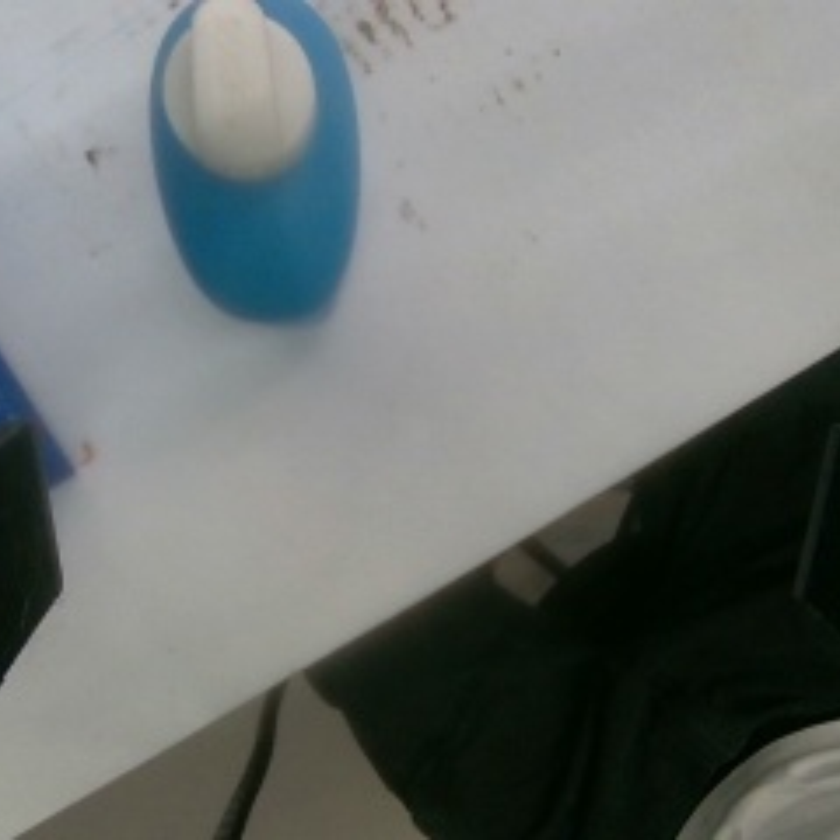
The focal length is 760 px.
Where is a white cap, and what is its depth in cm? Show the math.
Position in the image: (250, 89)
Edges: (166, 91), (313, 91)
Span in the image = 313 − 166 = 147 px
Physical span ≈ 3.1 cm
Depth = focal length × physical span ÷ span in the image = 760 × 3.1 ÷ 147 = 16.0 cm
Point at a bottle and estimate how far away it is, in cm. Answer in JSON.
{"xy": [257, 194], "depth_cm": 17.5}
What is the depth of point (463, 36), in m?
0.340
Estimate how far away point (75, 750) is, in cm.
38.0
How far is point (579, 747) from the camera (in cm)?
48.9
